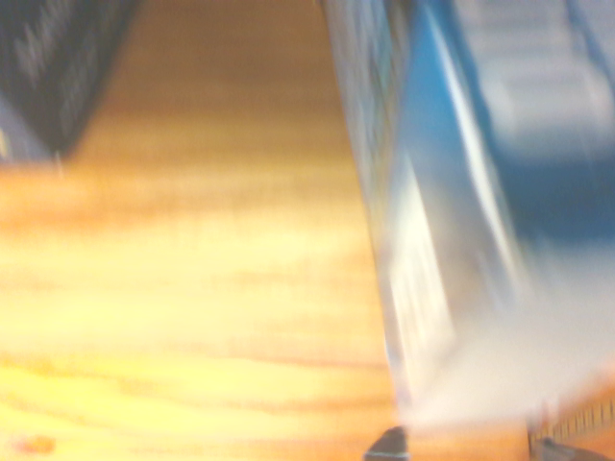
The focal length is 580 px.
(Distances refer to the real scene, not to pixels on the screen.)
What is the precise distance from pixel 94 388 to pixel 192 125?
33.6cm

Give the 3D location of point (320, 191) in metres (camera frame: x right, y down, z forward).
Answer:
(0.003, -0.010, 0.168)

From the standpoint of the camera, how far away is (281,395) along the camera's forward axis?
43.7 cm

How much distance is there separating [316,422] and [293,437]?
20 mm

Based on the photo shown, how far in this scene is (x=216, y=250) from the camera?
16.2 cm

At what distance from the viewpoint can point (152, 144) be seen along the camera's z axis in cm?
17.5

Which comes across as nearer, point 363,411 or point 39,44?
point 39,44

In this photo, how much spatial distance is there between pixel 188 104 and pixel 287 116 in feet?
0.101

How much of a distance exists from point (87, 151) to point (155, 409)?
315mm

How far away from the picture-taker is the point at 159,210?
16.6cm

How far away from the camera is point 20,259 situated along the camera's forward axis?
16.1 centimetres

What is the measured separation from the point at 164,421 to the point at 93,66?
1.068ft

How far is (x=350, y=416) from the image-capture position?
426 millimetres

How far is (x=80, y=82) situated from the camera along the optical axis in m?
0.175

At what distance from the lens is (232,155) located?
17.3cm

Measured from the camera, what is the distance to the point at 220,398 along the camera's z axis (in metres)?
0.442

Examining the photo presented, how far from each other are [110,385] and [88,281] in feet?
1.054

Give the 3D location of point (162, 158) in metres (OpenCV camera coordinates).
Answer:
(-0.043, -0.020, 0.173)

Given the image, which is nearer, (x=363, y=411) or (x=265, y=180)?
(x=265, y=180)

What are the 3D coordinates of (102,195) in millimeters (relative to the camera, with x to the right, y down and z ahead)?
(-59, -8, 168)

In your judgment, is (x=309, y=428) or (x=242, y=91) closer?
(x=242, y=91)
